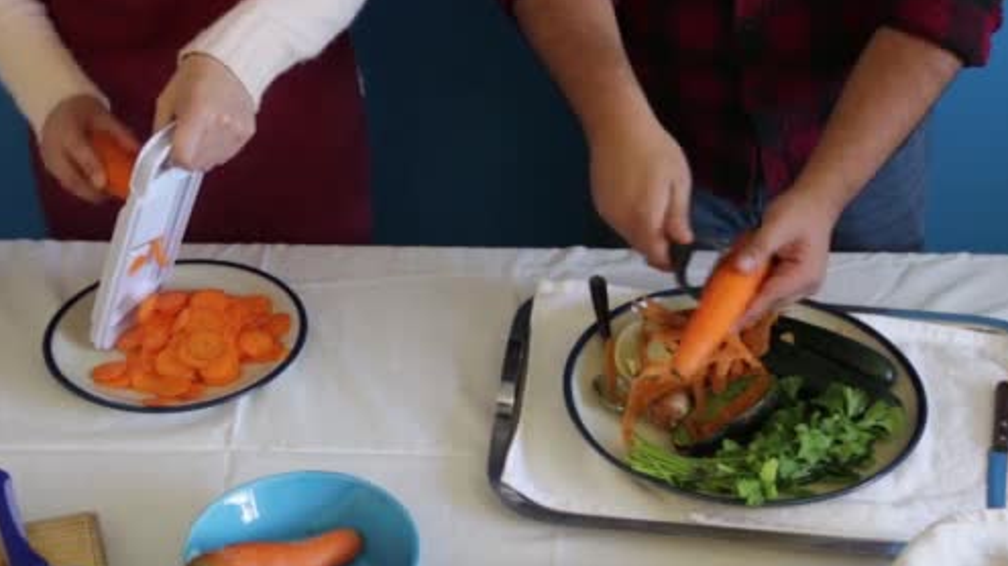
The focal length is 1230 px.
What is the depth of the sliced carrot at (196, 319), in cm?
120.2
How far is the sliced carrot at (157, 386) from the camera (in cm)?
115.7
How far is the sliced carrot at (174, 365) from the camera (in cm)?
116.6
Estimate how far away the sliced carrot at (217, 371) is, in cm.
116.1
